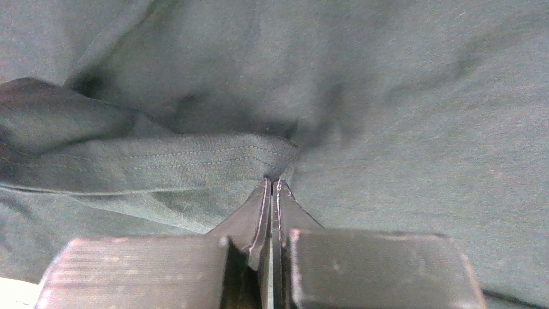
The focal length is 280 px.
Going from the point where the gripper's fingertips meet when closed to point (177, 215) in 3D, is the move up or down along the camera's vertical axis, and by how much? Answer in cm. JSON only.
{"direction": "down", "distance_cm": 2.2}

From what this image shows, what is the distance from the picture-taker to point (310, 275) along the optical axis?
3.1 centimetres

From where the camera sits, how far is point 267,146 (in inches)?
5.63

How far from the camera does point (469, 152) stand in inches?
6.65

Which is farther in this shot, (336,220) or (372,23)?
(336,220)

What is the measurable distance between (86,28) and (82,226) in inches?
7.00

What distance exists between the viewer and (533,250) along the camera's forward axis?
0.181 m

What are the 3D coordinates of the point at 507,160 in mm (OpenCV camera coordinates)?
(143, 4, 166)

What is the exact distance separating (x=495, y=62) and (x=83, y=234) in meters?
0.346

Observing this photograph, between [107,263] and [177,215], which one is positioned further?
[177,215]

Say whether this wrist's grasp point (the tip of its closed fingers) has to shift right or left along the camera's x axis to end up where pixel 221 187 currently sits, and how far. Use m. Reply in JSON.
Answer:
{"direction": "left", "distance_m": 0.029}

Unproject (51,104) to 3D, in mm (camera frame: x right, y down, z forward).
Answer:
(-129, -29, 160)

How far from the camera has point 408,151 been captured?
17.7 cm

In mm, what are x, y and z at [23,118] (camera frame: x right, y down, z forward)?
(-139, -20, 154)

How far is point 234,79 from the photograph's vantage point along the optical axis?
18.6 cm

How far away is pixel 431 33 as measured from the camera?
15.2 centimetres

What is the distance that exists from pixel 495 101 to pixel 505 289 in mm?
137

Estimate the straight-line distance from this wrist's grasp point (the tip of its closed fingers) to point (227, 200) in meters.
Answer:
0.034

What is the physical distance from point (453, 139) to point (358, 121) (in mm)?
58

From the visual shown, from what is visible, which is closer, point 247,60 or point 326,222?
point 247,60

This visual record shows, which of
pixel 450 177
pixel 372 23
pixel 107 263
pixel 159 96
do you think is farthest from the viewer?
pixel 159 96

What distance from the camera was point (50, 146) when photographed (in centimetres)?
15.9

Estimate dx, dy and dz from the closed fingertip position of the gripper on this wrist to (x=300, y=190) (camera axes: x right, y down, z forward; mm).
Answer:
(22, 10, 54)

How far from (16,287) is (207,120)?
32.4 cm

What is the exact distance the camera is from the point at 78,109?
16.7 centimetres

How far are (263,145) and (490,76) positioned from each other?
0.435 ft

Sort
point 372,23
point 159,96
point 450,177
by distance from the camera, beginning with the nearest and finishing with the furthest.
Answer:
point 372,23 < point 450,177 < point 159,96
